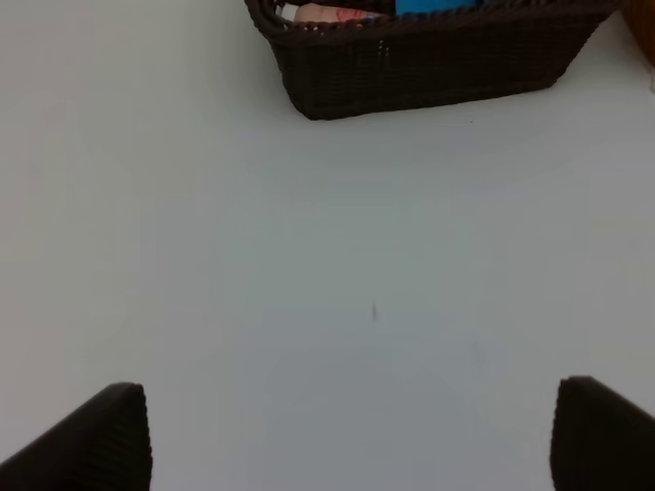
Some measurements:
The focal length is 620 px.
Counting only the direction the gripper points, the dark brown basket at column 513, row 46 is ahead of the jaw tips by 28 centimeters.
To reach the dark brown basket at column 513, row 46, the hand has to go right.
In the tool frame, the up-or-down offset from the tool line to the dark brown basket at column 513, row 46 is 4 centimeters up.
